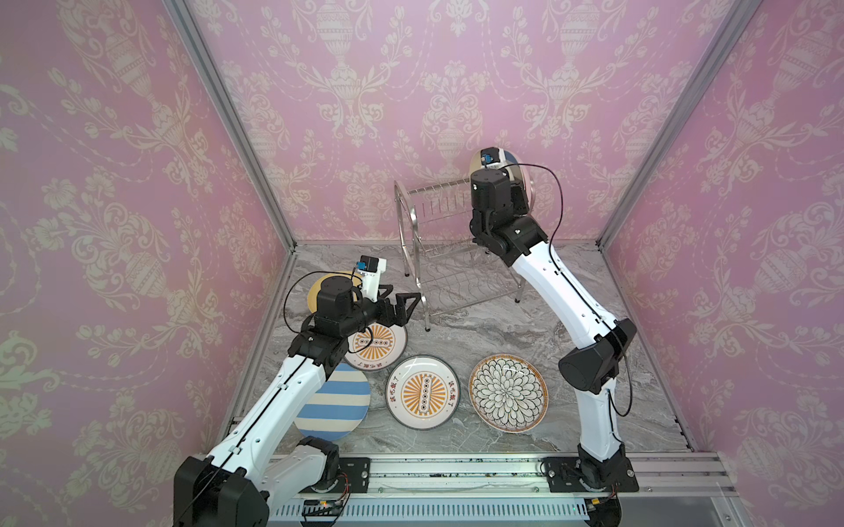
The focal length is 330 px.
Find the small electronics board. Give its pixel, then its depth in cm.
(311, 507), 74.6 cm
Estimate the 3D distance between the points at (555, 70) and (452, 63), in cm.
26.0
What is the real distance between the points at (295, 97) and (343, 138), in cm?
15.5
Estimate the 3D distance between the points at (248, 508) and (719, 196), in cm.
110.1
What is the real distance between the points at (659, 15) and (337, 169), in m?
0.894
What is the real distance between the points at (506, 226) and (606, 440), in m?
0.447
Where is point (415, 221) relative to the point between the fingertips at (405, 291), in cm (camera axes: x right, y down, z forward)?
2.5, -16.3, -0.5
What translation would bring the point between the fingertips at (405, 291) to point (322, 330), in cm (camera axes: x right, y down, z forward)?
-14.0, 6.3, -16.2
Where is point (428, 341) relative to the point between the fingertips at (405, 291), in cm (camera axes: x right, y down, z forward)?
5.5, 16.3, 21.5
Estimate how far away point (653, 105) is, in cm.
87.7
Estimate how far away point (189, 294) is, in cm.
76.4
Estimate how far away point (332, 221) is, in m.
1.207
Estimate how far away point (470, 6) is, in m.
0.720
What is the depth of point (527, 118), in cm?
90.8
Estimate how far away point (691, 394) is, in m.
0.861
